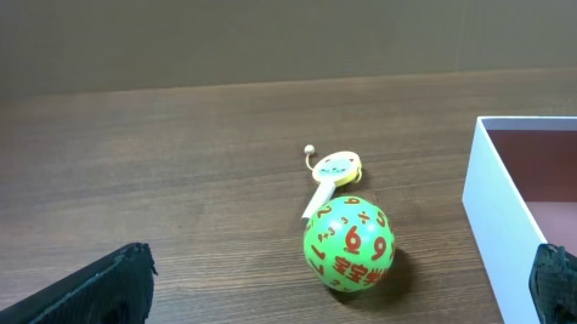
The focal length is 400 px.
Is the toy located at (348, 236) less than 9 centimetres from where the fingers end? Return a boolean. false
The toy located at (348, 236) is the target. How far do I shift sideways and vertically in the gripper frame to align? right 0.2 centimetres, then down 10.7 centimetres
